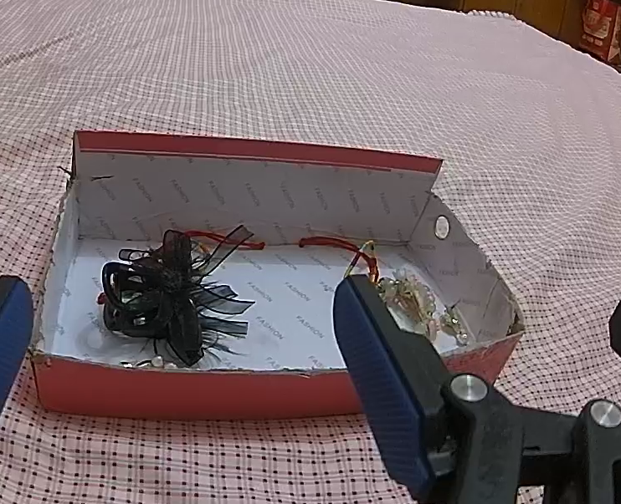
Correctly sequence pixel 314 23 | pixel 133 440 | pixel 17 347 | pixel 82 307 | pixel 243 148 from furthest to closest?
pixel 314 23 → pixel 243 148 → pixel 82 307 → pixel 133 440 → pixel 17 347

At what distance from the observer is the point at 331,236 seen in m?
0.414

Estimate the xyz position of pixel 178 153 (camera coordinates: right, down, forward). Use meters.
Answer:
(-0.088, -0.066, 0.331)

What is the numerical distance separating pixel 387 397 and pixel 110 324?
236 mm

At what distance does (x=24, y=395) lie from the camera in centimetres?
22.7

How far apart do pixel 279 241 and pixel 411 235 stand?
11.2 cm

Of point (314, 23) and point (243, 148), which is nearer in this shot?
point (243, 148)

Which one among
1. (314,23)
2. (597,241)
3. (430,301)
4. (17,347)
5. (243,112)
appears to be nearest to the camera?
(17,347)

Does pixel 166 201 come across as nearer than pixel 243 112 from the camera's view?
Yes

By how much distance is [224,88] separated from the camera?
23.85 inches

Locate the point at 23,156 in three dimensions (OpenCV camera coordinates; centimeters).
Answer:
(-24.1, -7.7, 38.1)

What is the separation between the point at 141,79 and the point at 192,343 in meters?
0.413

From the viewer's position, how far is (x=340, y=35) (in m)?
0.910

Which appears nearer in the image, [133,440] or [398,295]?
[133,440]

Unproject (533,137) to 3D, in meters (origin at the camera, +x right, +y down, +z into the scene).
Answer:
(0.320, -0.142, 0.664)

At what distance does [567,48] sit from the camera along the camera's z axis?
134.7 cm

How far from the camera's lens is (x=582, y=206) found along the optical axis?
1.710ft

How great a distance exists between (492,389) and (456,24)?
1.296 m

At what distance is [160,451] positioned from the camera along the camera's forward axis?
0.230m

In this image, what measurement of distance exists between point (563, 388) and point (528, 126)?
483mm

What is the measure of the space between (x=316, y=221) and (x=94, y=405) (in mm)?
225

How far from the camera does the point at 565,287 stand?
410mm

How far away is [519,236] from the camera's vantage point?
0.464m
